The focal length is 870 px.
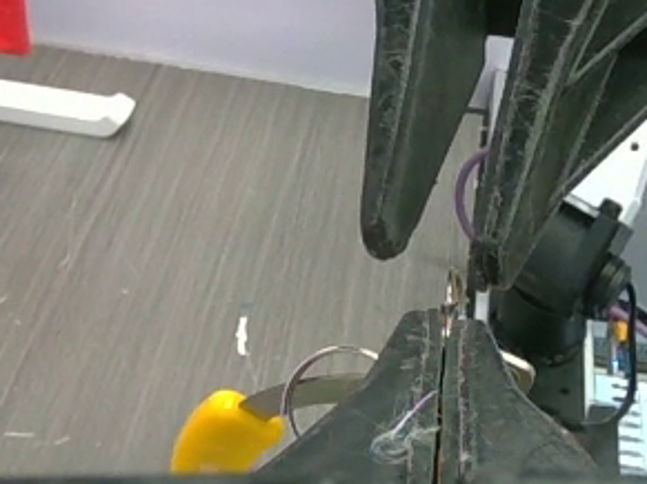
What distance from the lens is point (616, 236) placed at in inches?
19.69

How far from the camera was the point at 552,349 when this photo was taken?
1.892 feet

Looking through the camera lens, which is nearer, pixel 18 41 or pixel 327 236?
pixel 18 41

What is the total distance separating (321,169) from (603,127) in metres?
0.558

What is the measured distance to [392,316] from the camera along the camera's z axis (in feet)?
2.070

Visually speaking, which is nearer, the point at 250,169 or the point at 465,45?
the point at 465,45

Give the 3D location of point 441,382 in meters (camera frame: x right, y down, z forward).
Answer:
(0.015, 0.018, 0.110)

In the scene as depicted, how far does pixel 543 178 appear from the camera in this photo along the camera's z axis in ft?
0.497

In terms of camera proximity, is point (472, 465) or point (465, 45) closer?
point (472, 465)

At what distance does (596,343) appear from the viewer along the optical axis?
0.611 meters

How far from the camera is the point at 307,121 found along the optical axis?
0.771m

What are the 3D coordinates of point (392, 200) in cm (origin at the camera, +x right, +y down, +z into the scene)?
(1.3, -0.7, 15.5)

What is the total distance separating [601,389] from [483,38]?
17.56 inches

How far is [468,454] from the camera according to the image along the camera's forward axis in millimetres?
86

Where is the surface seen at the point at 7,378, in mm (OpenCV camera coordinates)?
(-200, 88, 591)

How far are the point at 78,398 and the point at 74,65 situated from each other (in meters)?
0.349

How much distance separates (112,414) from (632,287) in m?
0.372

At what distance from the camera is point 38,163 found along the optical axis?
0.723 m

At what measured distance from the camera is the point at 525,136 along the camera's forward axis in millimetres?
143

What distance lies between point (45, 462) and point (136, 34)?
0.449m

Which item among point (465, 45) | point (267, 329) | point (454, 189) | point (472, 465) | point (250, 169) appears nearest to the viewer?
point (472, 465)

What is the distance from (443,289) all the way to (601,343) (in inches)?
4.82

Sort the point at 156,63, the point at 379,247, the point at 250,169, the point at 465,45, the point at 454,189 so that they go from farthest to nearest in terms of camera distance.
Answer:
1. the point at 156,63
2. the point at 250,169
3. the point at 454,189
4. the point at 465,45
5. the point at 379,247
